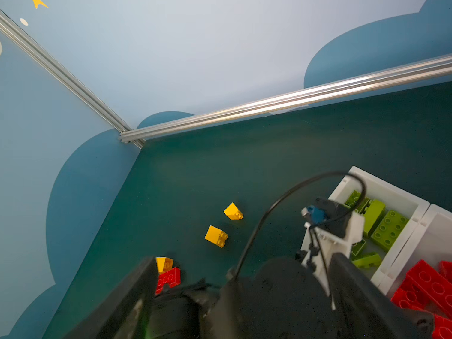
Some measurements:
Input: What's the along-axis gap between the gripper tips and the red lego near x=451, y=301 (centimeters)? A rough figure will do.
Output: about 9 cm
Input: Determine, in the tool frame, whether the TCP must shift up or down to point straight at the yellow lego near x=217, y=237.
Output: down
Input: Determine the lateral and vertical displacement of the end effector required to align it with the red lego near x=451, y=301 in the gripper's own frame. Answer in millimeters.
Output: 288 mm to the right / 200 mm down
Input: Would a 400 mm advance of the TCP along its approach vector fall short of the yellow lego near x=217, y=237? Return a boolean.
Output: false
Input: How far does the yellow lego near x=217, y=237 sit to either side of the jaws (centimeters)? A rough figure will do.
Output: 4 cm to the left
